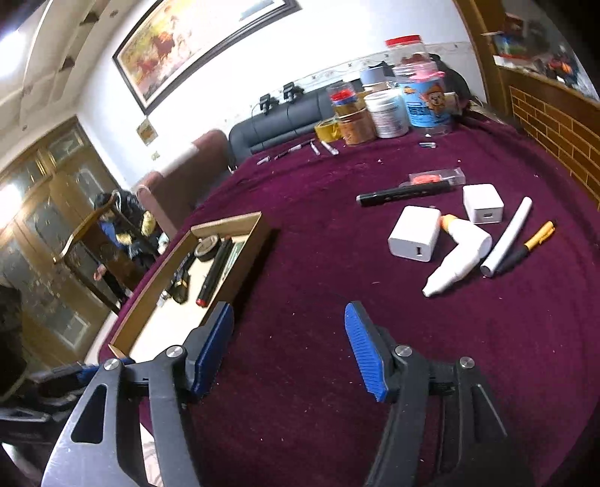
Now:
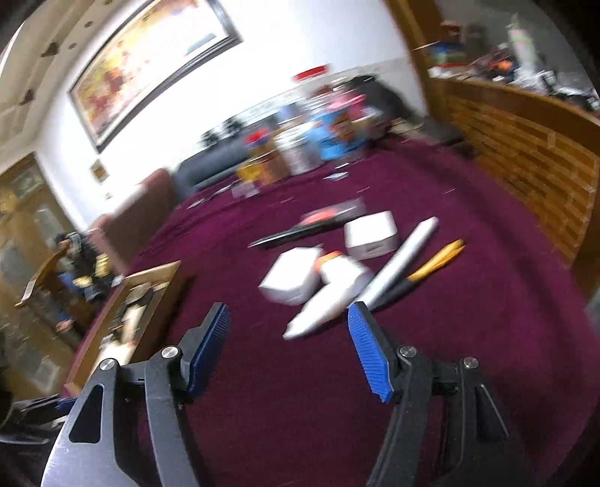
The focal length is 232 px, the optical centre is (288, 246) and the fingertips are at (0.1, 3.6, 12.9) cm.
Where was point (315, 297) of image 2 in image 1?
[447, 255]
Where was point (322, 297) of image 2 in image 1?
[454, 255]
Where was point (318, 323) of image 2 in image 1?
[452, 281]
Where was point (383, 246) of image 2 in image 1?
[494, 215]
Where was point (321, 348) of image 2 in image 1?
[454, 306]
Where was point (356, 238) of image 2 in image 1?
[473, 203]
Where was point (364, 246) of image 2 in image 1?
[482, 211]
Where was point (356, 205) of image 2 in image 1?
[457, 174]
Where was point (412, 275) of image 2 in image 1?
[522, 247]
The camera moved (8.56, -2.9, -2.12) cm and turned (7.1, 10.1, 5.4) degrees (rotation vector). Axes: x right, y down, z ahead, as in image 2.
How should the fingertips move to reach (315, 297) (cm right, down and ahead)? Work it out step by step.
In image 1: (447, 255)
Lens distortion: too large to triangulate
Depth by eye ~ 21.7 cm
Right of the camera = (x - centre x) * depth / focal length = (315 - 288) * 21.7 / 232 = 2.5 cm
Down from the camera = (y - centre y) * depth / focal length = (297 - 246) * 21.7 / 232 = 4.8 cm
Offset = (right, down, depth) - fingertips = (2.5, 4.8, 21.7) - (0.1, 3.6, 12.9) = (2.4, 1.2, 8.8) cm
Would the fingertips close on that exact spot? no
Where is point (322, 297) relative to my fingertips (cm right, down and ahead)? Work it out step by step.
In image 1: (454, 255)
Lens distortion: too large to triangulate
Depth by eye ~ 21.3 cm
Right of the camera = (x - centre x) * depth / focal length = (322 - 288) * 21.3 / 232 = 3.1 cm
Down from the camera = (y - centre y) * depth / focal length = (297 - 246) * 21.3 / 232 = 4.7 cm
Offset = (right, down, depth) - fingertips = (3.1, 4.7, 21.3) - (0.1, 3.6, 12.9) = (3.0, 1.1, 8.4) cm
Would the fingertips close on that exact spot? no
